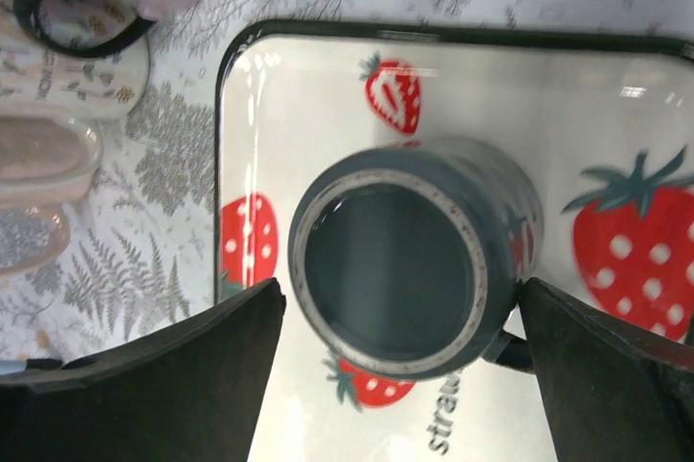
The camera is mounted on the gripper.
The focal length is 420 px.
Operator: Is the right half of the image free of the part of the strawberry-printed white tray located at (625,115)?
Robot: No.
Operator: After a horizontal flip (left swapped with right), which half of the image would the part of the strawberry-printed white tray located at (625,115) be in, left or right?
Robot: Left.
